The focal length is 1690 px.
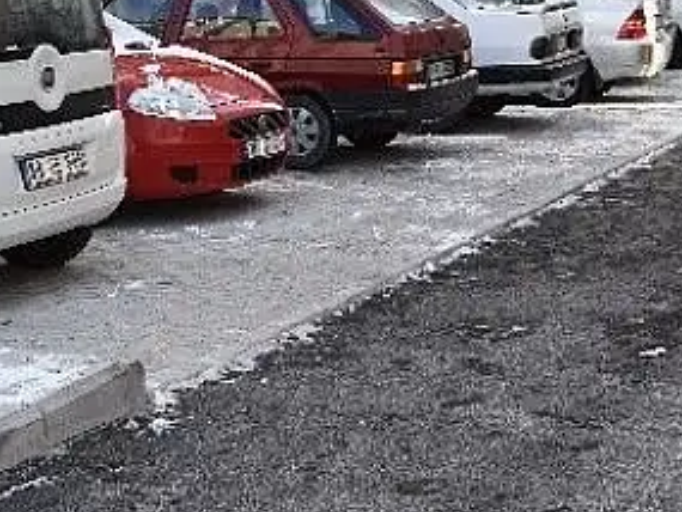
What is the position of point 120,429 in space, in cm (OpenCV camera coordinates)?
(-81, 63, 621)

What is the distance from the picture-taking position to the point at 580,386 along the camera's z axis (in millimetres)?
6627

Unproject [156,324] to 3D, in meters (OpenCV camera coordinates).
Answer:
(-0.85, 0.31, 7.80)

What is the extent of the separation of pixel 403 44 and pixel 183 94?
243cm

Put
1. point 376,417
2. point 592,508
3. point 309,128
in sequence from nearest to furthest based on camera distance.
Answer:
point 592,508 → point 376,417 → point 309,128

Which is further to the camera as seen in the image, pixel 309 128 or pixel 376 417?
pixel 309 128

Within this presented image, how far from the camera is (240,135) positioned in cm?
1049

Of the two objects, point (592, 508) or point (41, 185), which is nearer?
point (592, 508)

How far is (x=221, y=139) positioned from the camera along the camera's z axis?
10375 millimetres

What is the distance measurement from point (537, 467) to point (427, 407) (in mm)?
814

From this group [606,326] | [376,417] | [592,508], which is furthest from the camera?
[606,326]

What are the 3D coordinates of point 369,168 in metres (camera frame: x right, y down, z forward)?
(0.22, -0.66, 12.87)

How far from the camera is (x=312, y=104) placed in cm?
1273

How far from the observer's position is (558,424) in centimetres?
612

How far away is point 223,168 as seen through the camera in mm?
10407

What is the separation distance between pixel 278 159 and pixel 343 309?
2996 mm

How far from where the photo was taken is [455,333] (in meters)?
7.56

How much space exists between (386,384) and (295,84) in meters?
6.25

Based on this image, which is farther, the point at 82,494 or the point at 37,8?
the point at 37,8

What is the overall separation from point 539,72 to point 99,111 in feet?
23.5

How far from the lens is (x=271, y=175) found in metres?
11.3

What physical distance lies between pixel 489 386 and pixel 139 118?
4310 millimetres

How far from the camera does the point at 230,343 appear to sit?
7430mm
